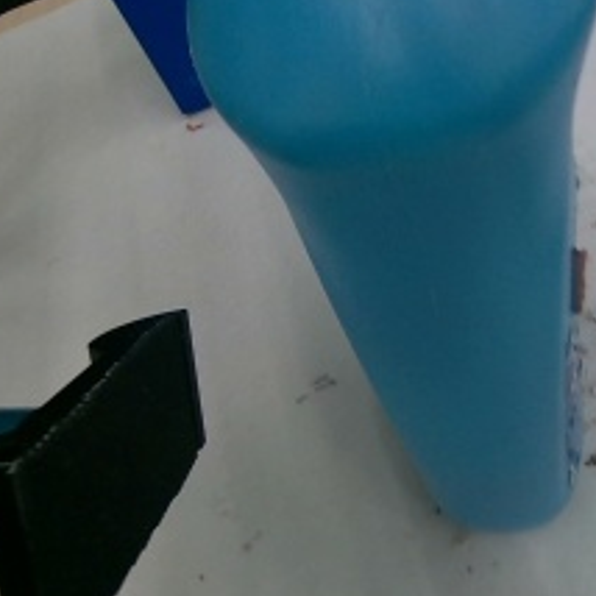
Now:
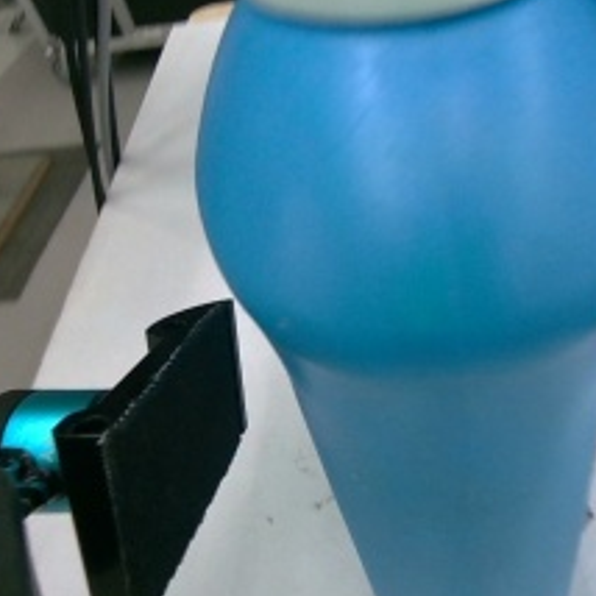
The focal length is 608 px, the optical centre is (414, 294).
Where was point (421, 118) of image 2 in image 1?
moved
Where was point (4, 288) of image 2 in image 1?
out of view
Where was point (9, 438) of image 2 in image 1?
on the gripper
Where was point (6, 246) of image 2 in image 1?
out of view
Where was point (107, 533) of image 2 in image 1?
on the gripper
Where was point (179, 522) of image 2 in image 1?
on the gripper
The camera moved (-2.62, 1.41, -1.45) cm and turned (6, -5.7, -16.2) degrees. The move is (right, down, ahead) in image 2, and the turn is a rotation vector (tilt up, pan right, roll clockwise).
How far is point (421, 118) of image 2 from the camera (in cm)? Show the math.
Same point in image 1: it moved, so can't triangulate
Estimated depth ≈ 5.5 cm
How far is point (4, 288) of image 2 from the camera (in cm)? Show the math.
Same point in image 1: out of view, so can't triangulate
Estimated depth ≈ 128.1 cm
